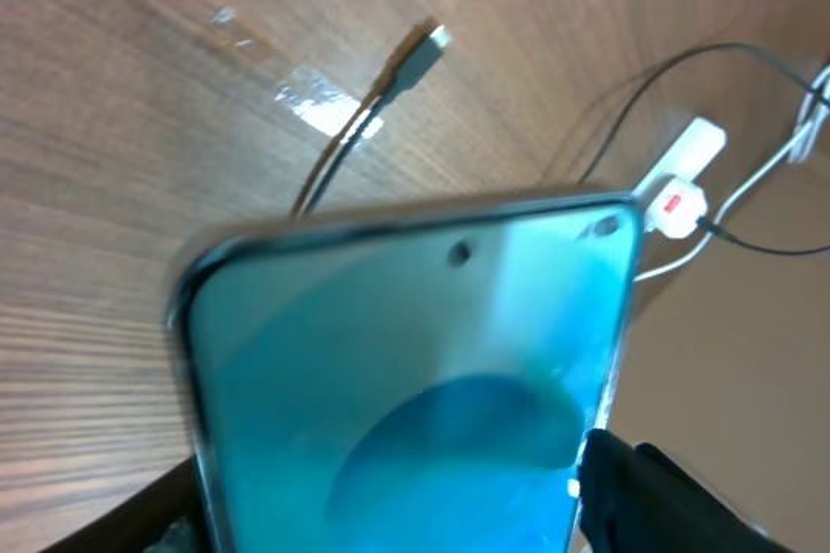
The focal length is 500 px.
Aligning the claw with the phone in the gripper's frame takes 0.2 cm to the left and 3.2 cm up.
